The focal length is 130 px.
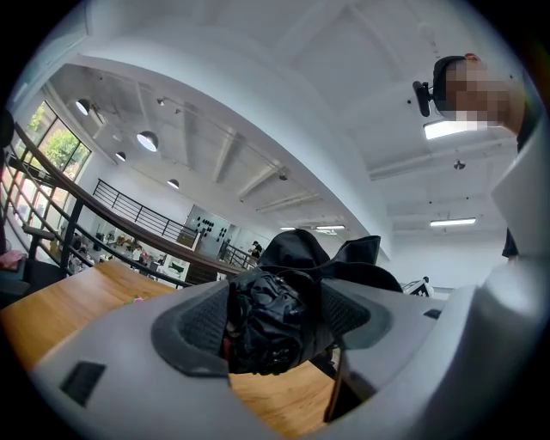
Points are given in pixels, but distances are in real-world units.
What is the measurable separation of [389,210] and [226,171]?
6.042 metres

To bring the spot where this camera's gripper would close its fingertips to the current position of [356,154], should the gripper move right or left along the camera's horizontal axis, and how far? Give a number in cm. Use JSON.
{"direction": "right", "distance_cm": 163.9}

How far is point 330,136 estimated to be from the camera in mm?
1780

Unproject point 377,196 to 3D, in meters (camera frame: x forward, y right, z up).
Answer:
(2.694, 2.534, 0.564)

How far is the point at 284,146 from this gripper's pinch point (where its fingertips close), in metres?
1.325

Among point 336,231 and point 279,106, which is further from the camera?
point 336,231

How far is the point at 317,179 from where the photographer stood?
141.9 cm

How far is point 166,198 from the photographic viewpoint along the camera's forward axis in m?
4.922

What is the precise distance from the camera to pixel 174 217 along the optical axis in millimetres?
5263

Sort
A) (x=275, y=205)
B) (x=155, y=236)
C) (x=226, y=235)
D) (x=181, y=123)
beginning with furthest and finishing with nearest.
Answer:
(x=226, y=235) > (x=275, y=205) > (x=181, y=123) > (x=155, y=236)

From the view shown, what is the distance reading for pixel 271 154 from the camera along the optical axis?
4.251 ft

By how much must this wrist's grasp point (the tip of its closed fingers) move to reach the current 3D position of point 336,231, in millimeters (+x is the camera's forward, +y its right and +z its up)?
(4656, 2382, -436)

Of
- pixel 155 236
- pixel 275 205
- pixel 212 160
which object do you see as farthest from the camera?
pixel 275 205

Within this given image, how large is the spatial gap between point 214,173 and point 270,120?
4.962 m

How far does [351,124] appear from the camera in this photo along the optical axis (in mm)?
1816

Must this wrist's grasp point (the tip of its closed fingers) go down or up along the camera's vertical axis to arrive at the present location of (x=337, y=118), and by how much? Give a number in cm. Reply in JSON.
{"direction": "up", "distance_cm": 186.0}

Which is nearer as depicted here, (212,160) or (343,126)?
(343,126)

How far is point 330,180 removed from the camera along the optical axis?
5.120 ft

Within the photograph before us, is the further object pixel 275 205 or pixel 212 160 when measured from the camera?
pixel 275 205

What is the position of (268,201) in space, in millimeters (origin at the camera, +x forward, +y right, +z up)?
(5899, -305, 811)

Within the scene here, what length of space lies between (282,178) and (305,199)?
184.7 cm

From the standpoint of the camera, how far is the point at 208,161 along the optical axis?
4.526 m

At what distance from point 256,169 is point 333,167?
3.237 m

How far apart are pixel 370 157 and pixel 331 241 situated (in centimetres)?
383.7

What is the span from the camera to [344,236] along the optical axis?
16.090 feet

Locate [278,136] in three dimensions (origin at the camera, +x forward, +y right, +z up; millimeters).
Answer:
(1159, 37, 826)

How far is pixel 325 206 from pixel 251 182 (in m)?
2.969
